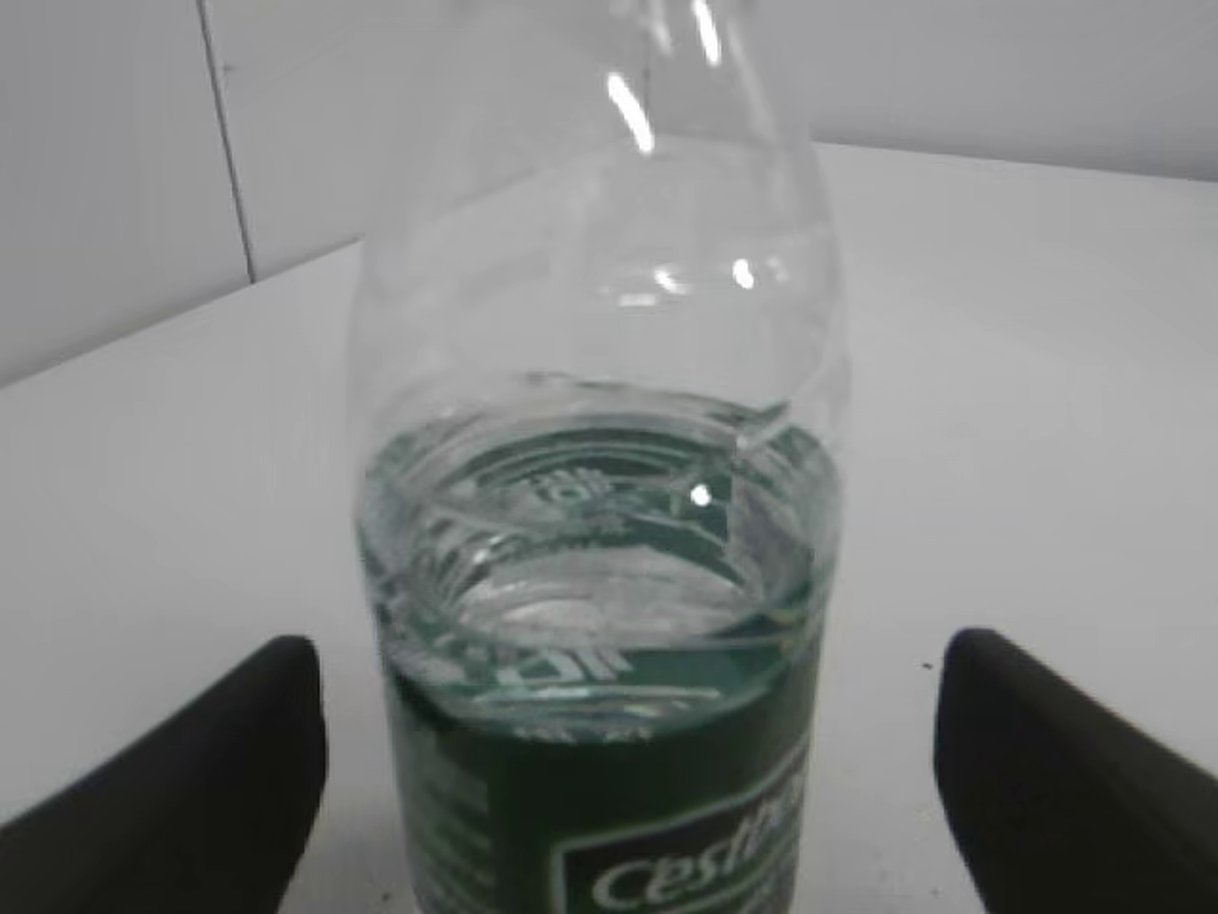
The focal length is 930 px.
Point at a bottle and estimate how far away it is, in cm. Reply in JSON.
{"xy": [602, 379], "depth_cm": 33.6}
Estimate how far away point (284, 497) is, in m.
0.271
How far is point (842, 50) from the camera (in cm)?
62.8
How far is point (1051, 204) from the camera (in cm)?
51.4
